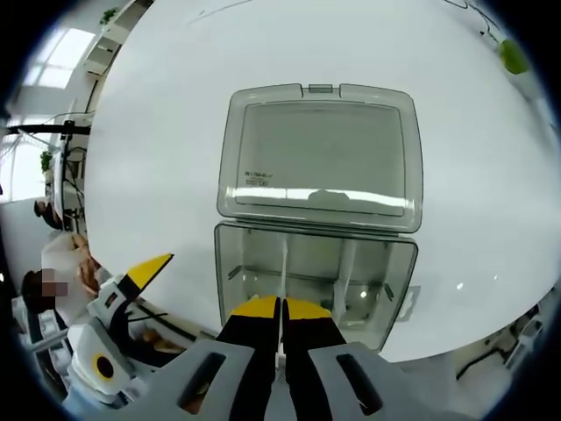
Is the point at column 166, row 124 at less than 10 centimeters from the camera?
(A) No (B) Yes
A
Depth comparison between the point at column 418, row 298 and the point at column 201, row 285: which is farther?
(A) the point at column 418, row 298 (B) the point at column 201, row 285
B
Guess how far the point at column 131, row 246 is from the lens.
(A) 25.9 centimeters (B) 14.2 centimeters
A
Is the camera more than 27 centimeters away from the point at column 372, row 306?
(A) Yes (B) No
B
